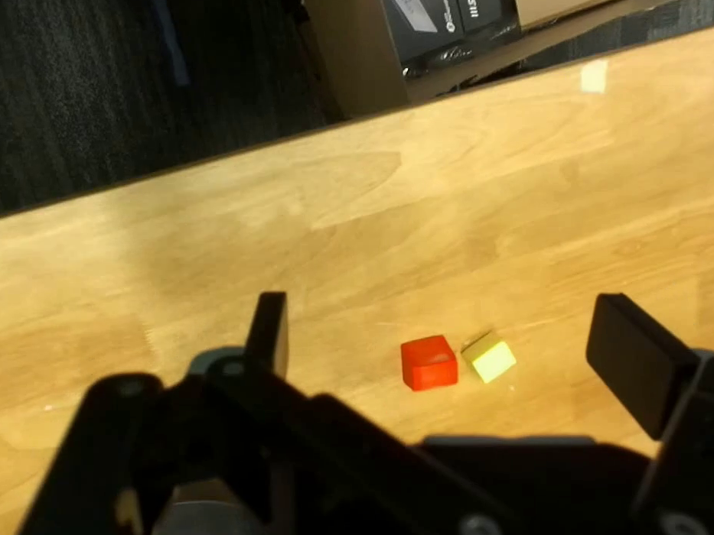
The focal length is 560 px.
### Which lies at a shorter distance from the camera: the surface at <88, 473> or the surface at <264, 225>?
The surface at <88, 473>

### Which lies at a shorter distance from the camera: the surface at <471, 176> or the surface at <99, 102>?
The surface at <471, 176>

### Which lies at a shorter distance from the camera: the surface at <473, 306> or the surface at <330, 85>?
The surface at <473, 306>

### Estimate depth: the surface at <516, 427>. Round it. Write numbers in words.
Fifty-five centimetres

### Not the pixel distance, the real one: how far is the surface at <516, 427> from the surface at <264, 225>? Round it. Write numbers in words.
Thirty-two centimetres

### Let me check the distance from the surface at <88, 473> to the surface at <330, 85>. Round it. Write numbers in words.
Ninety centimetres

